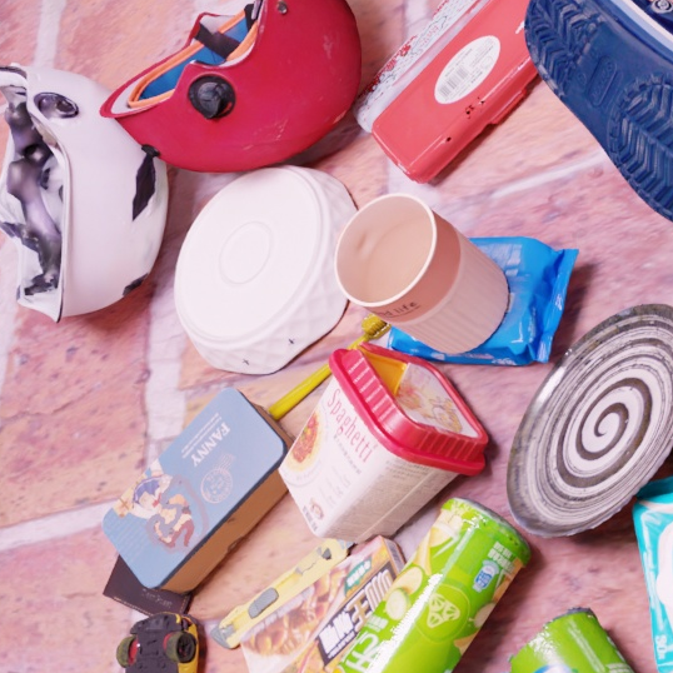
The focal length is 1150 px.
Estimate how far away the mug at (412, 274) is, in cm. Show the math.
Endpoints: (345, 226), (503, 320)
Real size ≈ 13.1 cm
Apparent size = √((503 - 345)² + (320 - 226)²) = 184 px
Depth = focal length · real size / apparent size = 1150 · 13.1 / 184 = 81.9 cm
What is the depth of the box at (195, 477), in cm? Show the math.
Endpoints: (273, 418), (129, 570)
Real size ≈ 17.5 cm
Apparent size = √((273 - 129)² + (570 - 418)²) = 209 px
Depth = focal length · real size / apparent size = 1150 · 17.5 / 209 = 96.3 cm
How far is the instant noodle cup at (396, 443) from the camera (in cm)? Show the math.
Endpoints: (295, 503), (455, 387)
Real size ≈ 14.9 cm
Apparent size = √((455 - 295)² + (503 - 387)²) = 198 px
Depth = focal length · real size / apparent size = 1150 · 14.9 / 198 = 86.5 cm
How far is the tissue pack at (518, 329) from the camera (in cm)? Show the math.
Endpoints: (389, 330), (557, 329)
Real size ≈ 12.8 cm
Apparent size = √((557 - 389)² + (330 - 329)²) = 168 px
Depth = focal length · real size / apparent size = 1150 · 12.8 / 168 = 87.6 cm
